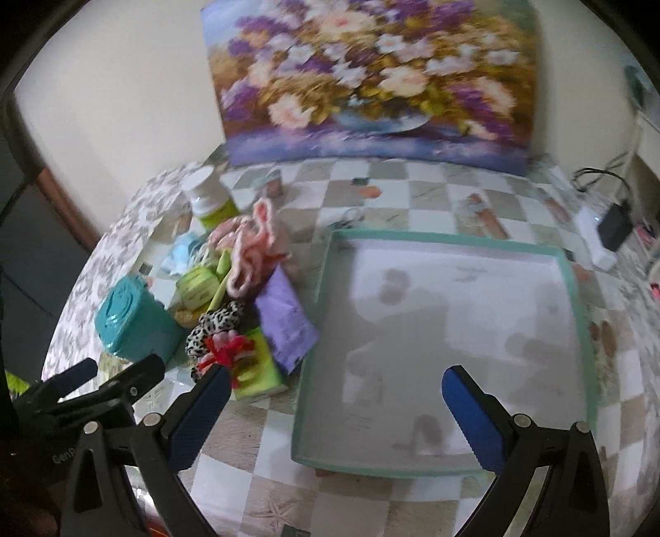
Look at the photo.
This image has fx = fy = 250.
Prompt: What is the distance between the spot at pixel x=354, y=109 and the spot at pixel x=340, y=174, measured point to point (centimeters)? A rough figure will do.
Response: 12

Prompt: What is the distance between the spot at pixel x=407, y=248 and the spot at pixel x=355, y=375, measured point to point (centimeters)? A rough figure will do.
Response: 15

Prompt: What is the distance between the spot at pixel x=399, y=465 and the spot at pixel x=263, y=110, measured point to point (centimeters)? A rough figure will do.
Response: 55

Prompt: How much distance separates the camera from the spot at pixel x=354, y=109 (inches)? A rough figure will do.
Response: 14

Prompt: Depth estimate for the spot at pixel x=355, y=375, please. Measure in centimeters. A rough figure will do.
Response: 22

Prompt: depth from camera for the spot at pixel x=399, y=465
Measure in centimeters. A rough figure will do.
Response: 17

